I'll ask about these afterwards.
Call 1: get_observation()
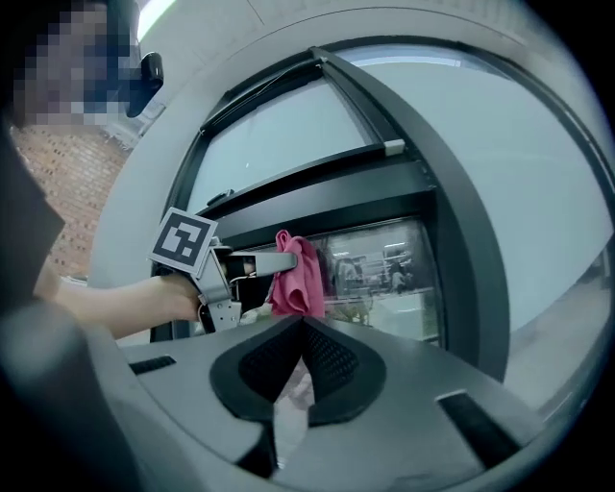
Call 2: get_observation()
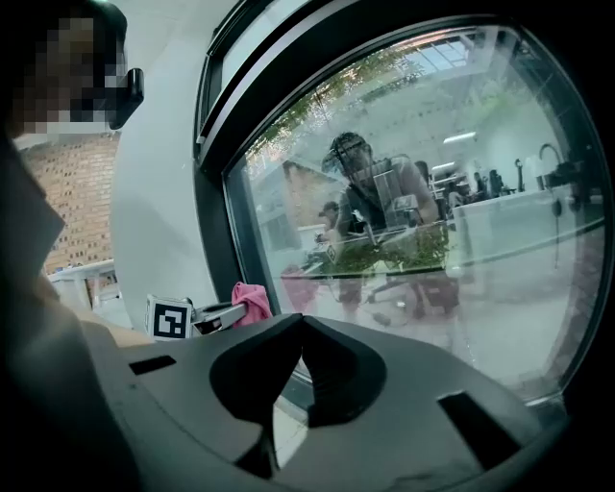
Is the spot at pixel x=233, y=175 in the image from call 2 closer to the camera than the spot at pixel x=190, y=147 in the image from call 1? Yes
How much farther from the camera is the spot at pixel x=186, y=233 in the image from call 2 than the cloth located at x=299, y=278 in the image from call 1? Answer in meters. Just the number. 0.158
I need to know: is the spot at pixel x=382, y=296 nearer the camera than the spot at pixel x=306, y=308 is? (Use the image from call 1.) No
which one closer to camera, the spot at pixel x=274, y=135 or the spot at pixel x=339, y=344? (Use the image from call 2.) spot at pixel x=339, y=344
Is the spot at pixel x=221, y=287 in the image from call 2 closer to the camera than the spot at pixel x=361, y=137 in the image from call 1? No
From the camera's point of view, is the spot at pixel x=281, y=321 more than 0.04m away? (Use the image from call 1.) Yes
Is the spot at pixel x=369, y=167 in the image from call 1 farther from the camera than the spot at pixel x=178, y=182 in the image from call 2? No
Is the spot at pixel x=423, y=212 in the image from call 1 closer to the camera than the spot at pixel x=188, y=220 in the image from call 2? Yes
